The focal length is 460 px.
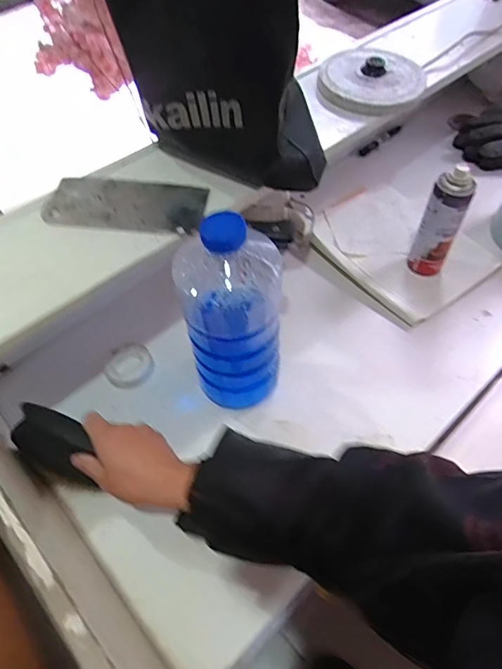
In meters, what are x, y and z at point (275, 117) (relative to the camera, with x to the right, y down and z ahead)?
(0.024, -0.212, 0.449)

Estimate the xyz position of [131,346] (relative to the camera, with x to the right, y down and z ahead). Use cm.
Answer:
(-16.0, 1.6, 61.2)

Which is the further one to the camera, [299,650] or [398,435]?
[299,650]

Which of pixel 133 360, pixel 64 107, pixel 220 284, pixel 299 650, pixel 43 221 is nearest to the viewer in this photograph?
pixel 220 284

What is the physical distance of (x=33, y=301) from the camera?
1.460ft

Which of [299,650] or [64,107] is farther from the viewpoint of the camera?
[64,107]

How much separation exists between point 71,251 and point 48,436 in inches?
7.53

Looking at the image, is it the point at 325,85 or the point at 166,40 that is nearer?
the point at 166,40

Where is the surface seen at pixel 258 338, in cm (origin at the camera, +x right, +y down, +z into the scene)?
(0.7, 0.4, 45.3)

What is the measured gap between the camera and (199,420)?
0.568 m

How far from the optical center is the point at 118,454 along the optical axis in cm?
43.5

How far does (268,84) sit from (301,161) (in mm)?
85

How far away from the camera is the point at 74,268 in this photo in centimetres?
46.7

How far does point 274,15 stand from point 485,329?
1.565 ft

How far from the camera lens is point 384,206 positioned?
0.780 m

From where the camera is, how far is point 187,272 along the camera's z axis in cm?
41.0

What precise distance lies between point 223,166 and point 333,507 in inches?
14.92

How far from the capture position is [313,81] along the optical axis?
65.6 centimetres

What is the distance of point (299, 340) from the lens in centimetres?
60.9

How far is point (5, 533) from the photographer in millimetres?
324

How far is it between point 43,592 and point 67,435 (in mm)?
181

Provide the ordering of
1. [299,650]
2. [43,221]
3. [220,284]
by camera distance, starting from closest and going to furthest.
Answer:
1. [220,284]
2. [43,221]
3. [299,650]

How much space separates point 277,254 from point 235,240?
0.050 meters
